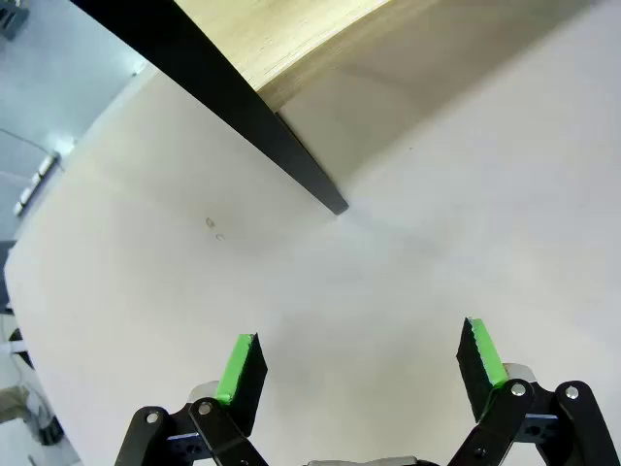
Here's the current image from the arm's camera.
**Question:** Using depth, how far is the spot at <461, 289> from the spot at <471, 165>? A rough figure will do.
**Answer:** 3 in.

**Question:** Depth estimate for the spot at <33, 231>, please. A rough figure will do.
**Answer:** 13 in.

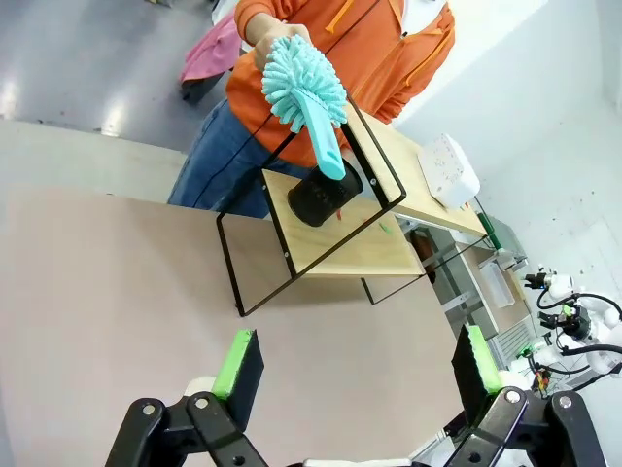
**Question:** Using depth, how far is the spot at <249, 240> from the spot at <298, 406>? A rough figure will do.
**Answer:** 13 in.

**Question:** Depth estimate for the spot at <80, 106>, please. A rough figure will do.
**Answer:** 55 in.

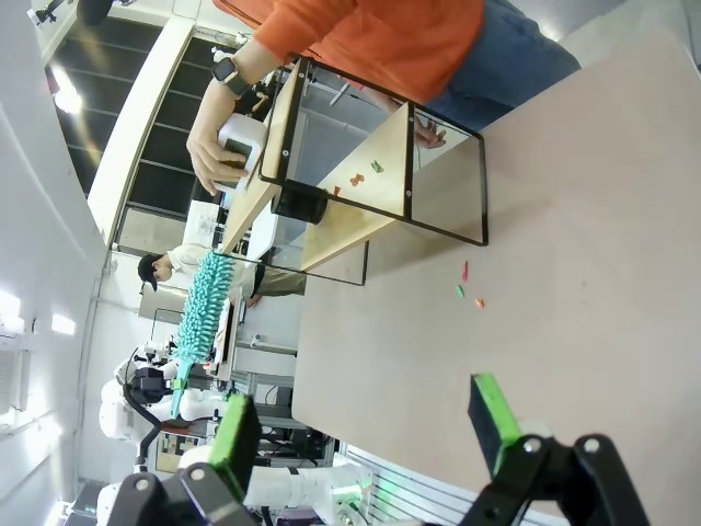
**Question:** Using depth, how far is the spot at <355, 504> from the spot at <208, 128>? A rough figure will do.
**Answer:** 38 in.

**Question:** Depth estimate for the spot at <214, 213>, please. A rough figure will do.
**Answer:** 195 in.

